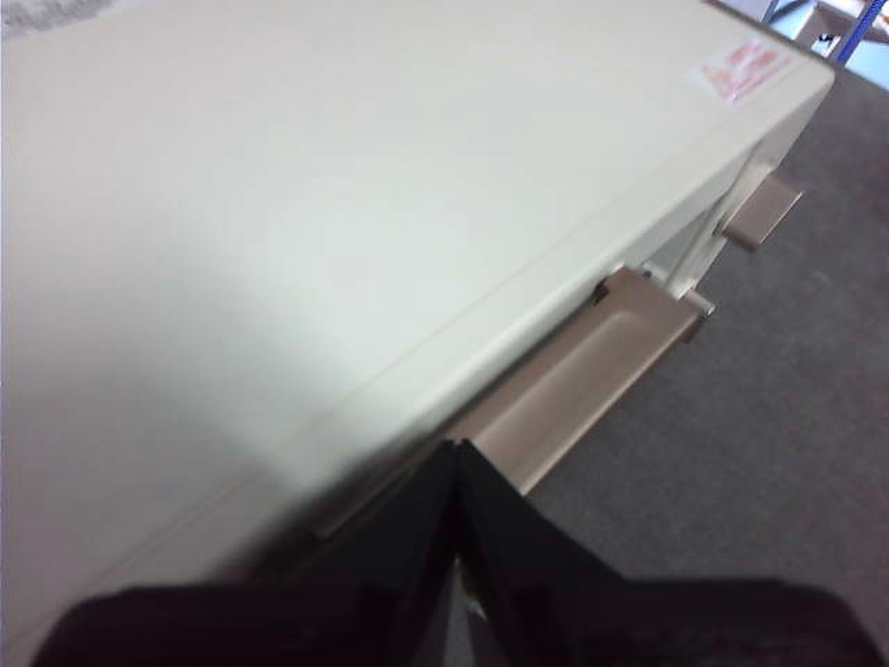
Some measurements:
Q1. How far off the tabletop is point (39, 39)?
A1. 0 mm

